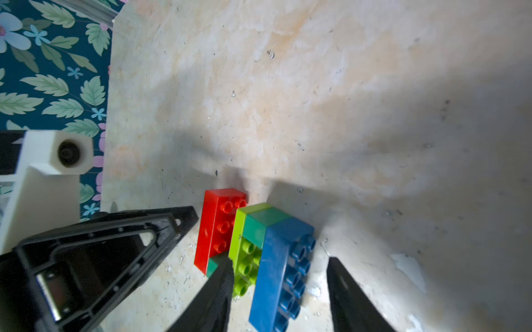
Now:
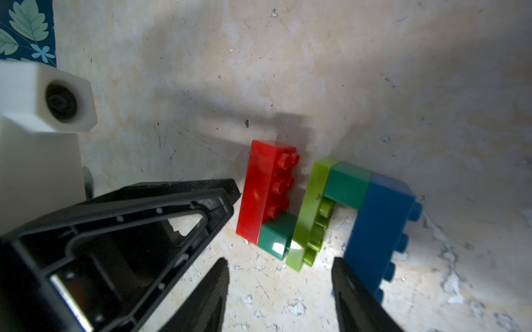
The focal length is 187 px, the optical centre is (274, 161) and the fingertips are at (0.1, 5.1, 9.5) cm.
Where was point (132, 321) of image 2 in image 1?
[90, 314]
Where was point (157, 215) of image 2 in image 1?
[118, 233]
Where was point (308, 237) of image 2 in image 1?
[234, 269]
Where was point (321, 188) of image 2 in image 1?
[241, 230]
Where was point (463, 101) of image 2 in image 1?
[345, 163]
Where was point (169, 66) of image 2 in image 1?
[171, 127]
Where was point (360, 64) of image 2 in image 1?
[283, 132]
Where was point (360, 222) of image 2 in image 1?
[263, 259]
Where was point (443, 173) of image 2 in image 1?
[338, 219]
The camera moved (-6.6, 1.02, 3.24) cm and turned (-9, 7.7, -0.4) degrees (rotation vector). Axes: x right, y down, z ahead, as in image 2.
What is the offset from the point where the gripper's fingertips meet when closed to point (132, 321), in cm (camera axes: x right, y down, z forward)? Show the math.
In image 1: (90, 314)
Lens distortion: small
Without the rotation = (90, 314) rotated by (9, -7.7, 0.4) degrees = (59, 287)
Shift in x = 59 - 132 = -73 px
Pixels from centre = 59 - 274 = -215 px
Depth = (focal length * move right - pixels from centre * move ahead) / shift = (187 * (-6.6) - (-215) * 3.24) / (-73) = (-1234.2 - (-696.6)) / (-73) = -537.6 / (-73) = 7.4 cm
Right of the camera ~ -5.7 cm
Down from the camera ~ 5.9 cm
From the fingertips = (right, down, depth) - fingertips = (-5.7, 5.9, 7.4) - (0.1, 5.1, 9.5) = (-5.8, 0.8, -2.1) cm
Would the fingertips close on that exact spot? no
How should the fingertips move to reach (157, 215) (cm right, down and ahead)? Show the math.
In image 1: (118, 233)
Lens distortion: small
Without the rotation = (118, 233) rotated by (9, -7.7, 0.4) degrees = (79, 207)
Shift in x = 79 - 157 = -78 px
Pixels from centre = 79 - 274 = -195 px
Depth = (focal length * move right - pixels from centre * move ahead) / shift = (187 * (-6.6) - (-195) * 3.24) / (-78) = (-1234.2 - (-631.8)) / (-78) = -602.4 / (-78) = 7.7 cm
Right of the camera = (x - centre x) * depth / focal length = (157 - 274) * 7.7 / 187 = -4.8 cm
Down from the camera = (y - centre y) * depth / focal length = (215 - 161) * 7.7 / 187 = 2.2 cm
From the fingertips = (right, down, depth) - fingertips = (-4.8, 2.2, 7.7) - (0.1, 5.1, 9.5) = (-4.9, -2.9, -1.8) cm
Would the fingertips close on that exact spot? no
